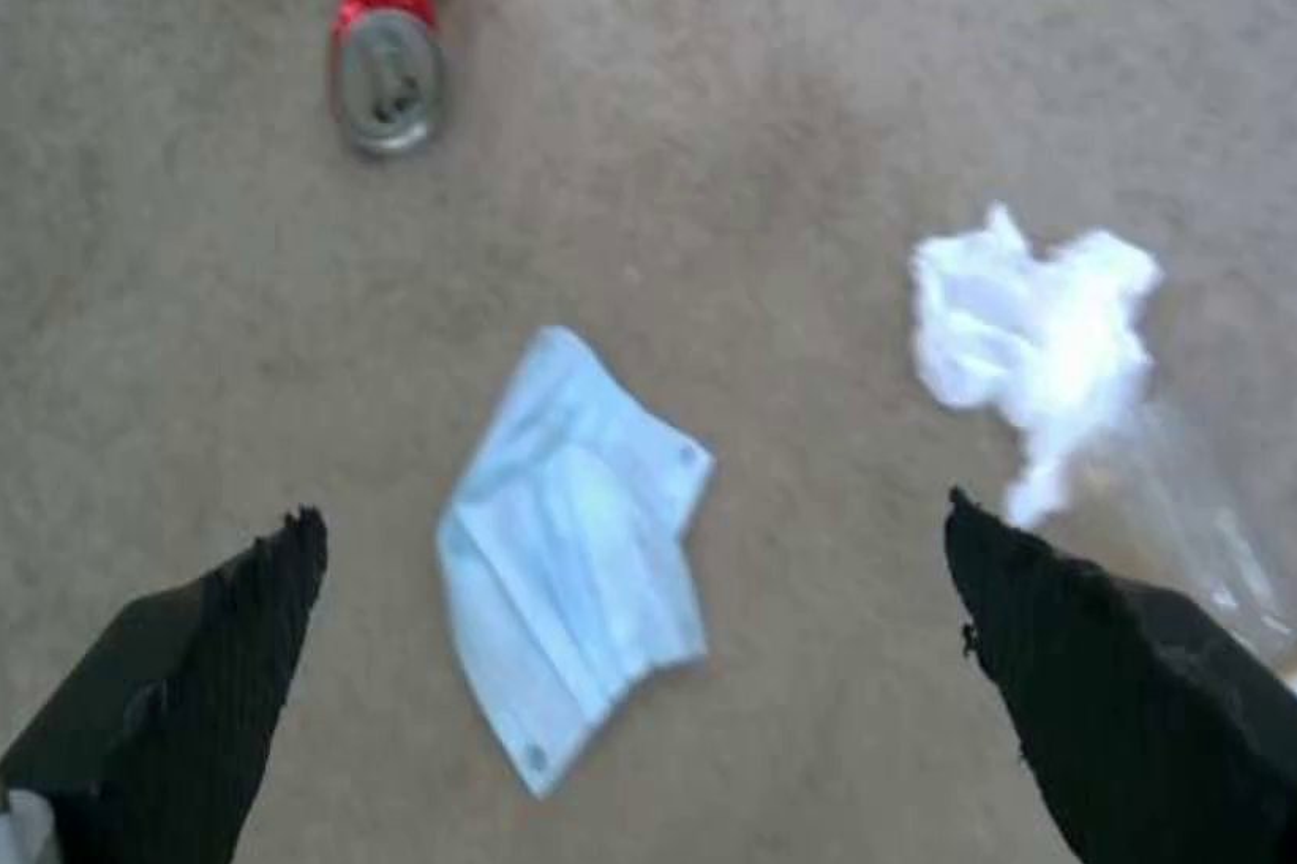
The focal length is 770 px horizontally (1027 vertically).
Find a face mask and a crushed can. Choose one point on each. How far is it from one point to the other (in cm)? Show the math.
Face mask: pixel (575, 552), depth ≈ 29.2 cm
Crushed can: pixel (386, 63), depth ≈ 32.2 cm
Gap across the image ≈ 17.3 cm
Depth gap = 32.2 - 29.2 = 3.0 cm
Straight-line distance = sqrt(gap across the image^2 + depth gap^2) = sqrt(17.3^2 + 3.0^2) = 17.6 cm
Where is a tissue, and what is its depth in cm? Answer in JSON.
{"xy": [1033, 338], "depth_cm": 31.4}
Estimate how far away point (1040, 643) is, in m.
0.101
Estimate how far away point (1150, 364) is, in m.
0.332
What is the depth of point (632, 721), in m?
0.284
